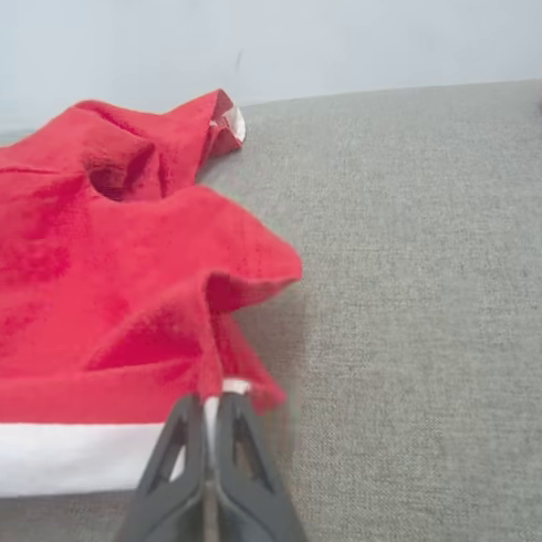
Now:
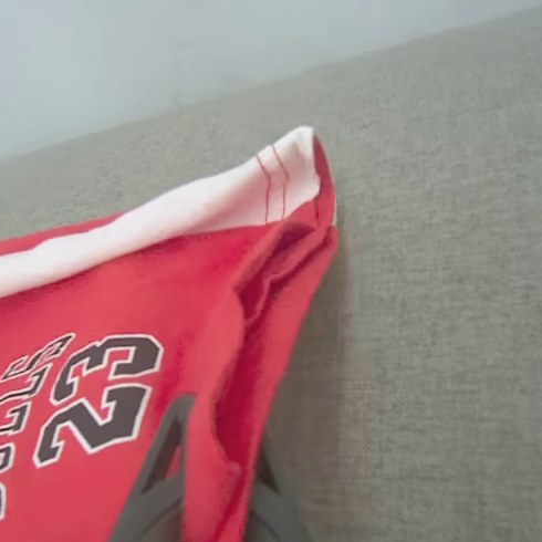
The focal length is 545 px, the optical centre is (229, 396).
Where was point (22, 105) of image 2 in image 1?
[22, 84]
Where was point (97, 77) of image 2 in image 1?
[87, 81]
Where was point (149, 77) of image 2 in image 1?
[125, 92]
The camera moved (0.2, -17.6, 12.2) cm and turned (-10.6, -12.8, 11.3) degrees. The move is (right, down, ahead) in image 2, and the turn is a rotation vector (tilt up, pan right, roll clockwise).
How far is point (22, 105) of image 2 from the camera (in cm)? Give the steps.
Match in image 1: (22, 84)
Lens distortion: small
With the camera's turn undone = (22, 84) rotated by (10.6, 12.8, -11.3) degrees = (67, 4)
Disparity in y = 4 - 105 = -101 px
Pixels from centre = 4 - 396 = -392 px
Depth = (focal length × move down - pixels from centre × move ahead) / disparity = (545 × (-17.6) - (-392) × 12.2) / (-101) = (-9592 - (-4782.4)) / (-101) = -4809.6 / (-101) = 47.6 cm
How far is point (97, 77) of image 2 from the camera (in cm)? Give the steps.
Match in image 1: (87, 81)
Lens distortion: small
With the camera's turn undone = (87, 81) rotated by (10.6, 12.8, -11.3) degrees = (128, -24)
Disparity in y = -24 - 77 = -101 px
Pixels from centre = -24 - 396 = -420 px
Depth = (focal length × move down - pixels from centre × move ahead) / disparity = (545 × (-17.6) - (-420) × 12.2) / (-101) = (-9592 - (-5124)) / (-101) = -4468 / (-101) = 44.2 cm
